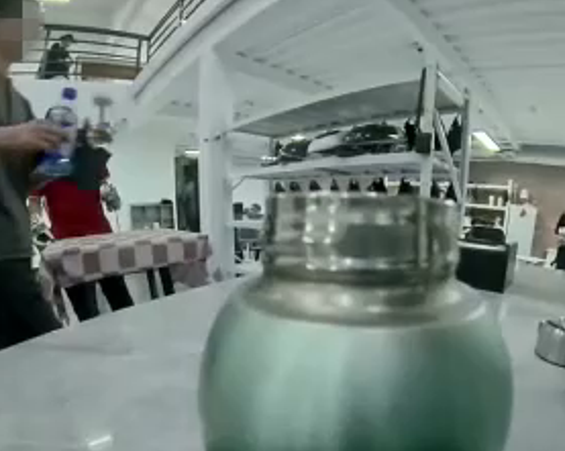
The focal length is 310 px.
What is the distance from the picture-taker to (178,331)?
30.1 centimetres

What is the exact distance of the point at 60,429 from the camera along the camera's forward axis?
0.14 m

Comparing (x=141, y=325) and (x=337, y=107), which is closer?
(x=141, y=325)

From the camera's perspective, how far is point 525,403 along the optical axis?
137 mm

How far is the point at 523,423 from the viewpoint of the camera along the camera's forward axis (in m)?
0.12

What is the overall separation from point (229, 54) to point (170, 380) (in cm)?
336.0

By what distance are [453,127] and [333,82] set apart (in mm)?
2767

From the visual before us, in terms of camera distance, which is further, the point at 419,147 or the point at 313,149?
the point at 313,149

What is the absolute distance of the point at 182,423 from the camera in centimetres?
15.4

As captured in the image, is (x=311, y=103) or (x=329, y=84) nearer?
(x=311, y=103)

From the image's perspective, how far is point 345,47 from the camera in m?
3.27

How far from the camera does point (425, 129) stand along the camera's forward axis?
1.42m

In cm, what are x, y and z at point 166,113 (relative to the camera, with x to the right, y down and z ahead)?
(-187.6, -185.3, 508.3)

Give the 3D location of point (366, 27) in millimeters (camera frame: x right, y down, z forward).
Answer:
(715, -1928, 2799)

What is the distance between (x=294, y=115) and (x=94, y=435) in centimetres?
244.8

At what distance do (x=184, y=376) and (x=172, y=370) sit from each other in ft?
0.05

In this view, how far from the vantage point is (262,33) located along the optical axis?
2685 mm
